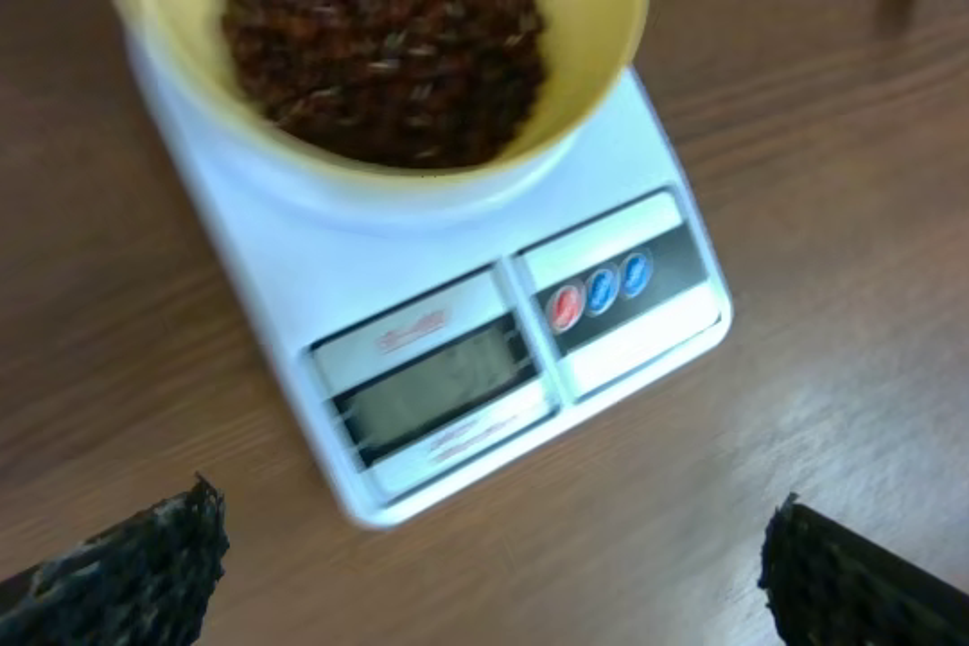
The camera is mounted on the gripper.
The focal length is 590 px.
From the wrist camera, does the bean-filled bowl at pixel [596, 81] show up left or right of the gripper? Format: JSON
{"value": "right"}

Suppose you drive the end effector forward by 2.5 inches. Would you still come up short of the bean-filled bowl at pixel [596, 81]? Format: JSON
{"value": true}

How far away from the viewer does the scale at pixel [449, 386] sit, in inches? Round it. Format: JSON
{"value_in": 7}

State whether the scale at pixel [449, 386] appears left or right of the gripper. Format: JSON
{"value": "left"}

